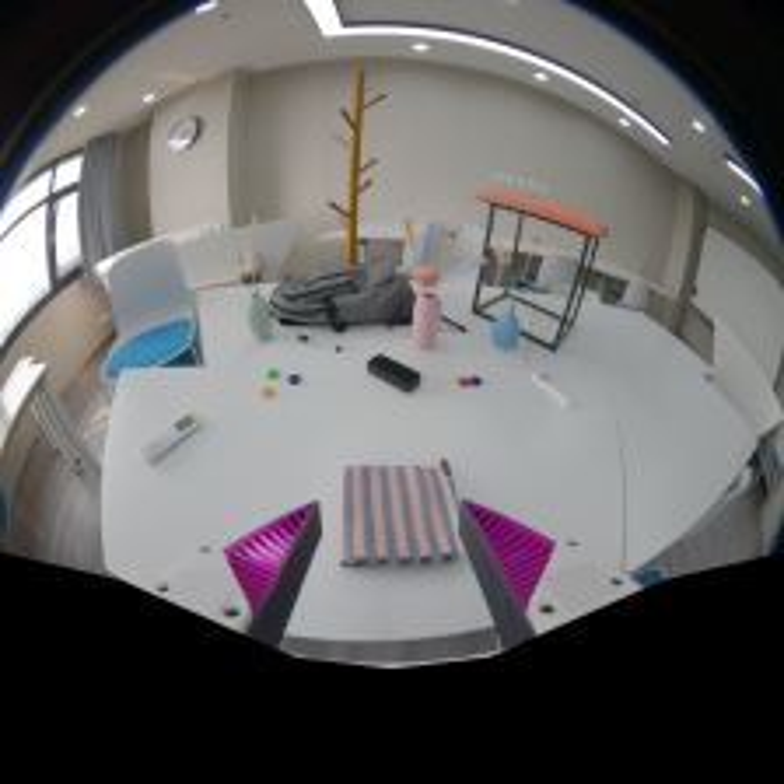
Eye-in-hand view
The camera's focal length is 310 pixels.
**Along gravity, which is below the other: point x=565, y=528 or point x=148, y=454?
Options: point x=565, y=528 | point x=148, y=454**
point x=565, y=528

